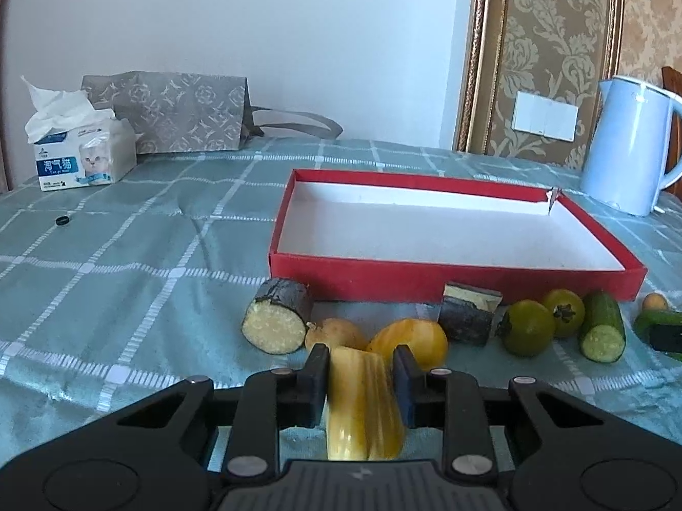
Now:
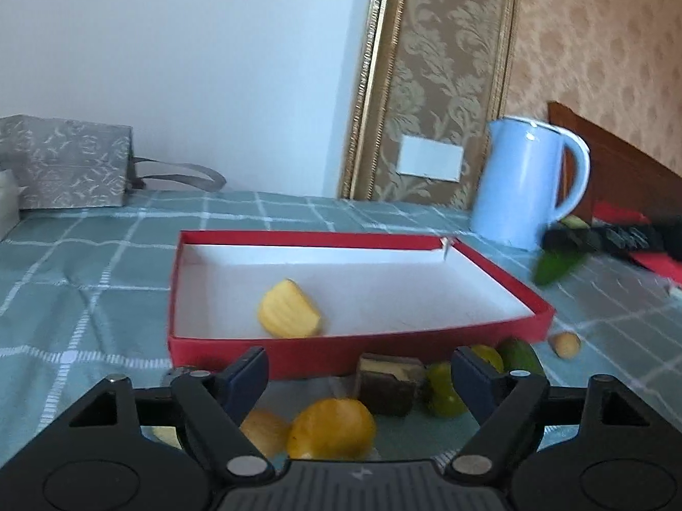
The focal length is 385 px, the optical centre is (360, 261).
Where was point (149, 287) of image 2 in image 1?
[260, 218]
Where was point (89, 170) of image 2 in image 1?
[206, 117]
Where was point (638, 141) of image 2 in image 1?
out of view
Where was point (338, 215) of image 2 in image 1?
[451, 164]
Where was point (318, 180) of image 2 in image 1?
[434, 132]
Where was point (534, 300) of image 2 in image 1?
[629, 259]
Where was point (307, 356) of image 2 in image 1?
[397, 281]
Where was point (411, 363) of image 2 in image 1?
[492, 295]
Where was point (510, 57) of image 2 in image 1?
[621, 17]
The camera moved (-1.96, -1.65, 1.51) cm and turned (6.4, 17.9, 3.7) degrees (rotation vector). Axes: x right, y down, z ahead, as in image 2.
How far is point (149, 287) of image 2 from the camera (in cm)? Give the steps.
In image 1: (260, 218)
Lens distortion: too large to triangulate
Depth: about 30.2 cm
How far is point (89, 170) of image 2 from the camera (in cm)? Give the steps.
In image 1: (206, 117)
Lens distortion: too large to triangulate
Depth: about 43.1 cm
